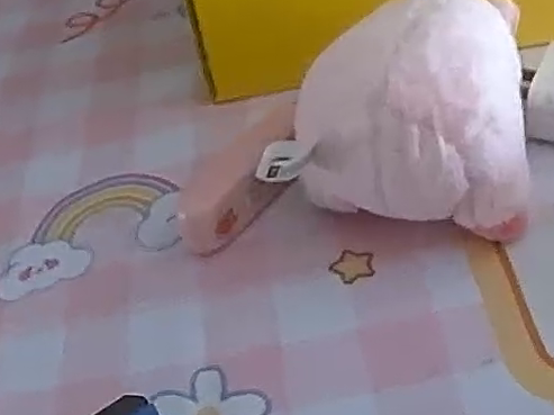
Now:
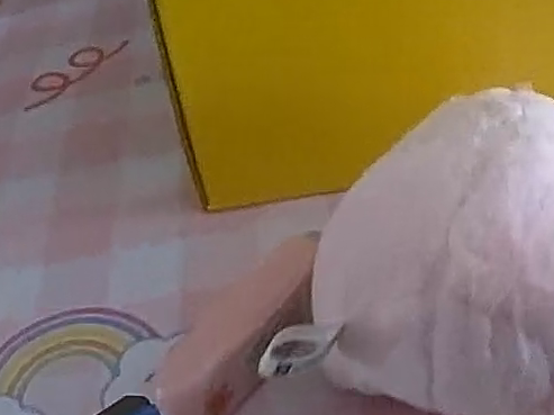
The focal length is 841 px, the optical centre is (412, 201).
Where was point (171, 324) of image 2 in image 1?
[188, 179]
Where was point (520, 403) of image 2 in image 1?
[448, 200]
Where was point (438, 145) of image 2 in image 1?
[383, 18]
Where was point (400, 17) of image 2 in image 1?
out of view
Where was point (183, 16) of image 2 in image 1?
out of view
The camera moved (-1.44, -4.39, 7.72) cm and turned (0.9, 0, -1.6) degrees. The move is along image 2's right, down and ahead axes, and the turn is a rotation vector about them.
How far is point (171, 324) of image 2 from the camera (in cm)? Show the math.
Same point in image 1: (188, 179)
Lens distortion: too large to triangulate
Estimated depth ≈ 25.6 cm
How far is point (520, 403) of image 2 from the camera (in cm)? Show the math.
Same point in image 1: (448, 200)
Lens distortion: small
With the camera's turn undone = (448, 200) rotated by (-0.9, 0, 1.6) degrees = (448, 214)
Disparity in y = 214 - 403 = -189 px
Pixels from centre = 214 - 201 = 13 px
Depth = (focal length × move down - pixels from centre × move ahead) / disparity = (841 × (-4.39) - 13 × 7.72) / (-189) = (-3691.99 - 100.36) / (-189) = -3792.35 / (-189) = 20.1 cm
